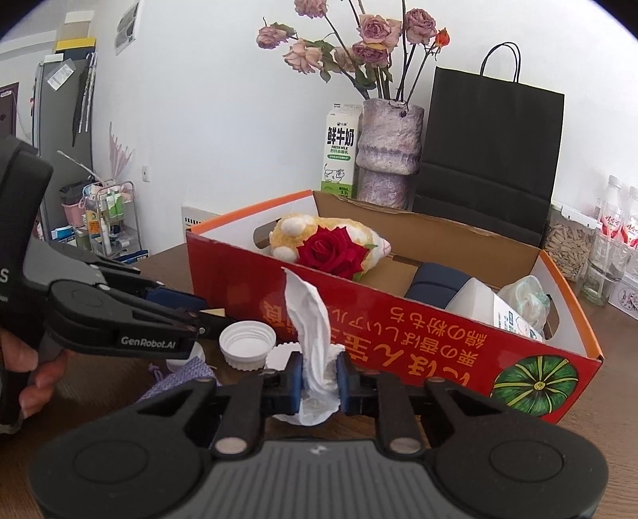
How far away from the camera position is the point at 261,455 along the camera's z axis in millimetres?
52

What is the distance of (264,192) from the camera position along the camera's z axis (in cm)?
88.6

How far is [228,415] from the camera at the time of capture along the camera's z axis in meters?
0.067

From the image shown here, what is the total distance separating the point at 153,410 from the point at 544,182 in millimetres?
562

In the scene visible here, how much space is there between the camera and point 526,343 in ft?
0.442

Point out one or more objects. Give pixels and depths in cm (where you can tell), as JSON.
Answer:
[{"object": "crumpled white tissue", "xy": [313, 339], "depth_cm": 12.8}, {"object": "purple woven pouch", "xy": [179, 379]}]

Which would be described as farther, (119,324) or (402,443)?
(119,324)

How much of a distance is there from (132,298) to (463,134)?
0.540 meters

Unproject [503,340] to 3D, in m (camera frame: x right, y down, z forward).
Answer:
(0.102, 0.029, 0.141)

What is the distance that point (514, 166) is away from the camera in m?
0.397

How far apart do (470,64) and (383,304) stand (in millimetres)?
611

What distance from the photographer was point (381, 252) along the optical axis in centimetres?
32.5

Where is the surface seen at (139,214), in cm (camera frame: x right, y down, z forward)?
(-103.2, -42.5, 144.1)

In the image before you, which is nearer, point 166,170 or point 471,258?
point 471,258

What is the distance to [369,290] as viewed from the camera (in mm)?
170

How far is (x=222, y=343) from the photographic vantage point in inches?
7.72

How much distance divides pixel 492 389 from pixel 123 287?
26.5 centimetres

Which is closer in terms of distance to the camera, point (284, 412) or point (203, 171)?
point (284, 412)
